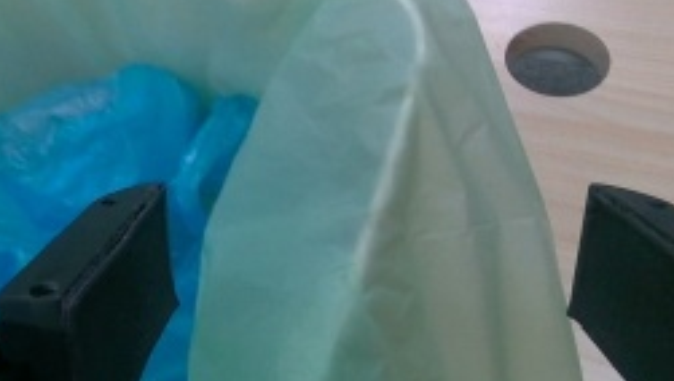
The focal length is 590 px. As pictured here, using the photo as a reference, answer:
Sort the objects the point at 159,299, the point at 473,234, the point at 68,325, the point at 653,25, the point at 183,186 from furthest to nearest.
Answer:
the point at 653,25, the point at 183,186, the point at 473,234, the point at 159,299, the point at 68,325

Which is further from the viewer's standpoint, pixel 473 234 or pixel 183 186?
pixel 183 186

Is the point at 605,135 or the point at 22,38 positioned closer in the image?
the point at 22,38

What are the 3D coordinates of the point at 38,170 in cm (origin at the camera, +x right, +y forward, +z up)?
(-8.0, 15.4, 0.5)

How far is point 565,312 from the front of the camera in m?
0.106

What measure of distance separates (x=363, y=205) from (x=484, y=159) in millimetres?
31

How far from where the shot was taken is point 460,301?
0.108m

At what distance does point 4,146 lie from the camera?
15.5 cm

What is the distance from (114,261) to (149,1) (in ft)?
0.330

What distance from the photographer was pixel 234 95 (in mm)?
164

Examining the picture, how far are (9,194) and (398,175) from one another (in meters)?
0.108

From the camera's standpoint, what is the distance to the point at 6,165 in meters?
0.154

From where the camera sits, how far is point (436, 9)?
123 millimetres

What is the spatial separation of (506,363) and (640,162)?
181 mm

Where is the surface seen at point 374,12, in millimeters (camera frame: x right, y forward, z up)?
(8, 121, 37)

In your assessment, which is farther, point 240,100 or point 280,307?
point 240,100

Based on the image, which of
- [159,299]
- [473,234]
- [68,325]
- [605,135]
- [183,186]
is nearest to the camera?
[68,325]

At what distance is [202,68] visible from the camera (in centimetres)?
16.2

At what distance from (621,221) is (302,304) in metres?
0.050

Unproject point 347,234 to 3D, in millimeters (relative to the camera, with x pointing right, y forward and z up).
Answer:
(2, 96, -7)

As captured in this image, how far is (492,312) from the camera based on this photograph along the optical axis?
113 millimetres

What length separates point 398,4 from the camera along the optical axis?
119 millimetres

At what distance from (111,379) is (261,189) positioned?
1.97 inches
